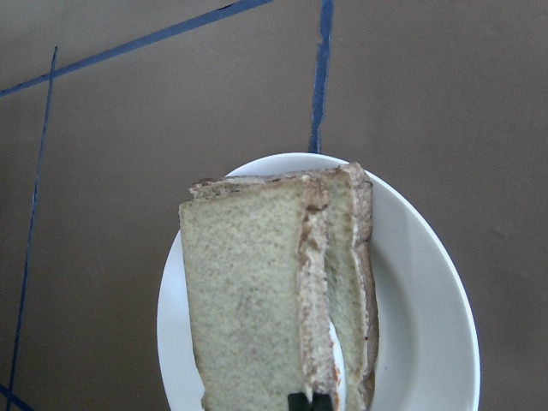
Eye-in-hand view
(1) How far from the camera would you say point (276, 251) is? Roughly is fine. Don't use digits.
Solution: one hundred eighty-five millimetres
(2) Checking: how far is point (149, 163) from point (224, 107)? Roughly is fine. Don't use digits.
Solution: ninety-nine millimetres
(3) Estimate the distance between the camera and point (226, 212). Roughly is fine. Don't use digits.
Solution: two hundred three millimetres
